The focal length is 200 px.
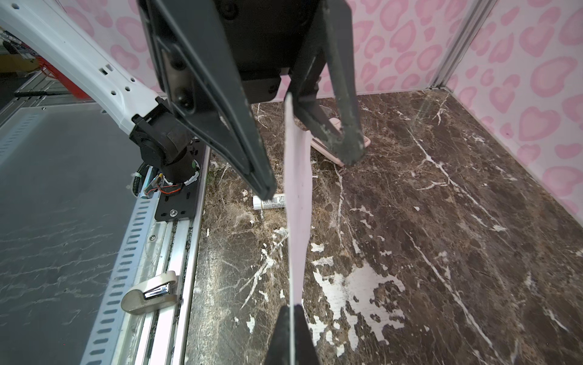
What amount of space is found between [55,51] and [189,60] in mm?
322

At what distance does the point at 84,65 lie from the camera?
0.871 feet

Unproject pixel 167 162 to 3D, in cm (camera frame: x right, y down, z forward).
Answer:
(-21.2, -3.3, 35.1)

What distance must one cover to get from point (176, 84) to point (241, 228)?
0.990 ft

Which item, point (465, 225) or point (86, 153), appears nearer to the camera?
point (465, 225)

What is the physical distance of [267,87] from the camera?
0.14 m

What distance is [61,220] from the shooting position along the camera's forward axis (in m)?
0.38

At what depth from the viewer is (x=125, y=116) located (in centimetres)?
28.9

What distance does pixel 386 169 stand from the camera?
1.484 feet

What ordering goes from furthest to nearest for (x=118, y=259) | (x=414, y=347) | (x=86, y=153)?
(x=86, y=153) > (x=118, y=259) > (x=414, y=347)

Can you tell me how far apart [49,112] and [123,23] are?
326 mm

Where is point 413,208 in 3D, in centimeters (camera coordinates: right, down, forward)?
(24.1, 4.6, 39.7)

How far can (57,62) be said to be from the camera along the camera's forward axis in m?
0.26

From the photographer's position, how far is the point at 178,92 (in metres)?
0.10

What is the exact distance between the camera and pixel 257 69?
12.9 cm

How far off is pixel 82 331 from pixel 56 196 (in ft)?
0.90

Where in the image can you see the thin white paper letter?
[298, 196]

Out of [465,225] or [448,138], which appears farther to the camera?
[448,138]

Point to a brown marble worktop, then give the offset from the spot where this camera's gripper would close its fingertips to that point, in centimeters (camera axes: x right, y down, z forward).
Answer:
(441, 237), offset (27.3, 4.0, 27.1)
